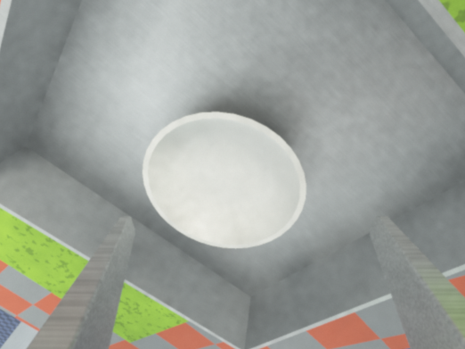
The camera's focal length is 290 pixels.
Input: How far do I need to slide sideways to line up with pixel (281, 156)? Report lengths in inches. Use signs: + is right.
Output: 0.7
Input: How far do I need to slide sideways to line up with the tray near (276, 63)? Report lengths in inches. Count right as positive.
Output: 0.5
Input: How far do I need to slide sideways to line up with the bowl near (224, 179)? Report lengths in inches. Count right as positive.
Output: -0.5
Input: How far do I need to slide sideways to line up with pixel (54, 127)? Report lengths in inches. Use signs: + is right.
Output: -4.6
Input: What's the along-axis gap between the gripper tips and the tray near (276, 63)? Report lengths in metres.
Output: 0.058
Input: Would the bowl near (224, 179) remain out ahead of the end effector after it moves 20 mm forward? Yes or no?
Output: Yes.
